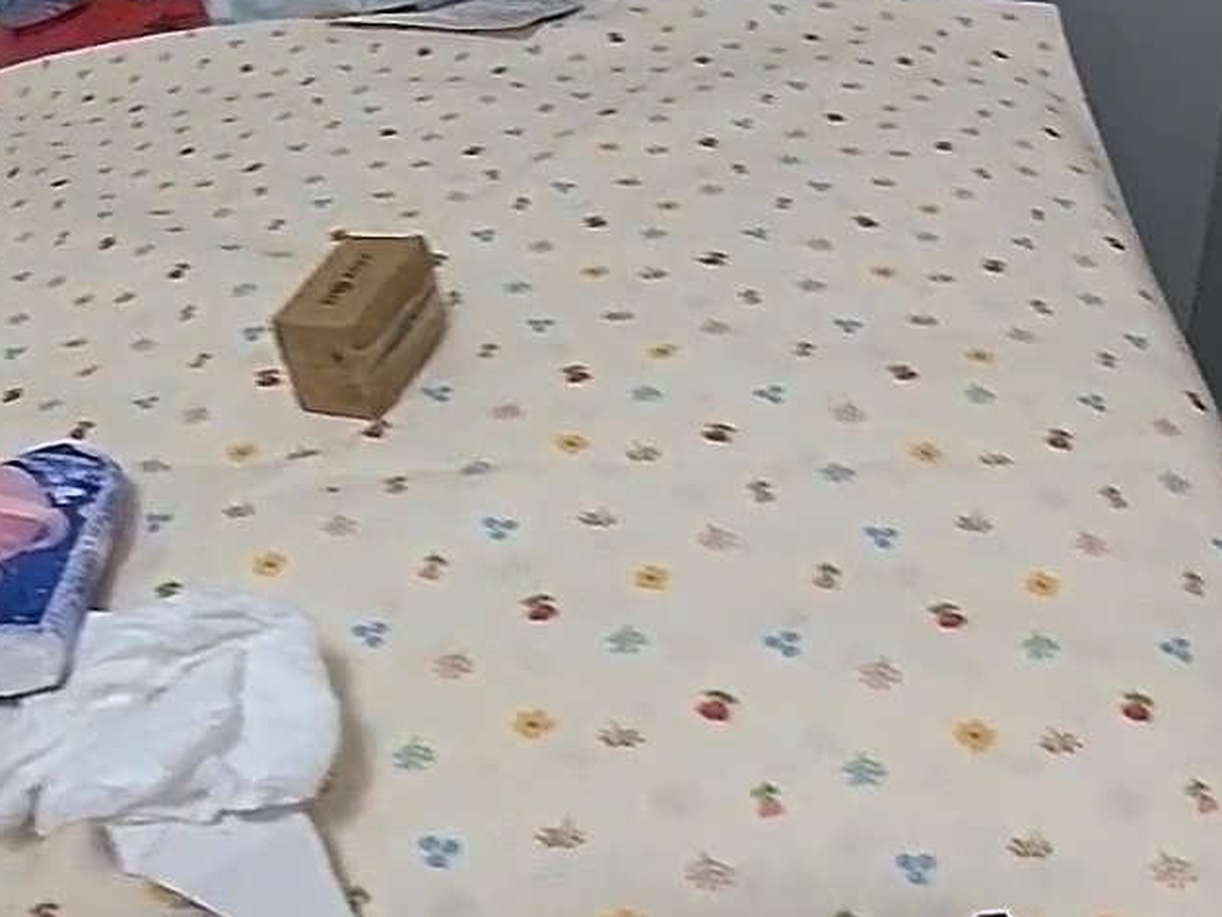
(1) From the camera's own point of view, is the little brown box located at (364, 327) toward its right or left?
Solution: left
(2) Would pulling the crumpled white tissue to the right bring it closer to the centre of the photo?
Solution: yes
(3) Pulling the crumpled white tissue toward the side edge of the photo it's closest to: left or right?
Solution: left
